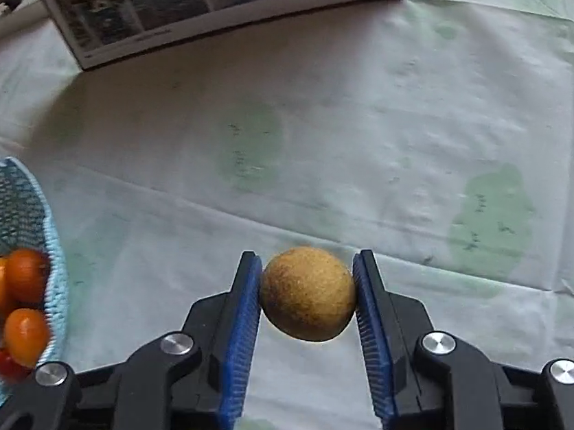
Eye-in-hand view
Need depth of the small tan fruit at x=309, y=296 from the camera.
roughly 10.8 centimeters

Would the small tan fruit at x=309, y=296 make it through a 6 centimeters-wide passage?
yep

